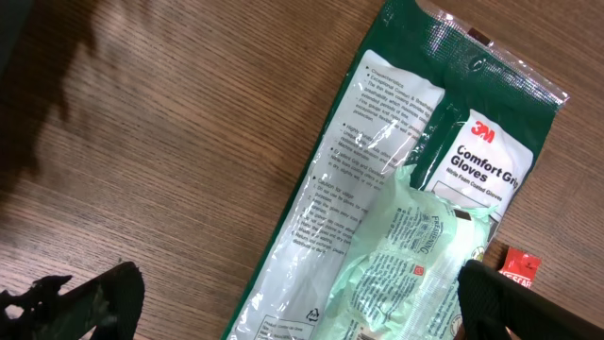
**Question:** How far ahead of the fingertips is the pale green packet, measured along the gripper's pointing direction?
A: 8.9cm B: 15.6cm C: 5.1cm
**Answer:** C

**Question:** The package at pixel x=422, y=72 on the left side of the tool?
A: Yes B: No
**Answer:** B

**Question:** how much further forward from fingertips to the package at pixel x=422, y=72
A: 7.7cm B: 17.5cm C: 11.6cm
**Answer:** C

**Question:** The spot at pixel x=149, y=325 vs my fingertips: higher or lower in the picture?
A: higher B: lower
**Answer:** B

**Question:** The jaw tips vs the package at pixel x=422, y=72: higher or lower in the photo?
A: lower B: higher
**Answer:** A

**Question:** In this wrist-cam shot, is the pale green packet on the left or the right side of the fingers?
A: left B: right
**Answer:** B

